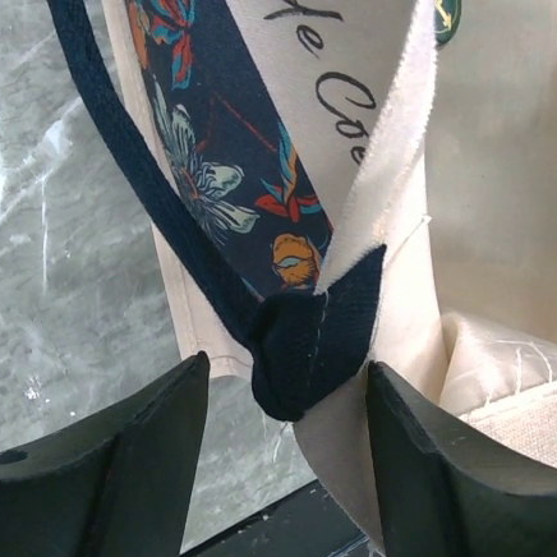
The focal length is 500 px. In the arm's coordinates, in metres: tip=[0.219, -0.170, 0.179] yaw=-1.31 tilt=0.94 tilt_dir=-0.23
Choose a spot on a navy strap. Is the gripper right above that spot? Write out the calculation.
Navy strap: pixel (314, 343)
Spot straight below the gripper: (286, 369)
Offset right in the image: about -0.009 m (measured parallel to the ground, though from here the point appears right of the landing spot)
Offset up in the image: about 0.013 m
Image right, in the arm's axes = (cos(yaw), sin(yaw)) = (cos(-1.31), sin(-1.31)) = (0.258, -0.966)
Image up, in the arm's axes = (-sin(yaw), cos(yaw)) = (0.966, 0.258)
Move = offset right * image right + offset up * image up = -0.009 * (0.258, -0.966) + 0.013 * (0.966, 0.258) = (0.010, 0.012) m
Target = tip + move = (0.219, -0.170) + (0.010, 0.012) = (0.229, -0.158) m
Distance to move = sqrt(0.010^2 + 0.012^2) = 0.016 m
Lined up (within 0.02 m)? 0.016 < 0.02, so yes
